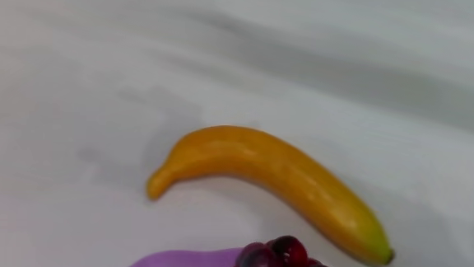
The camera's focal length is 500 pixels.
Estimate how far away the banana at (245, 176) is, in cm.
37.0
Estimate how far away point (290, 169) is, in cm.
37.9
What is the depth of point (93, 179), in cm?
40.8
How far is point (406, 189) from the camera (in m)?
0.408
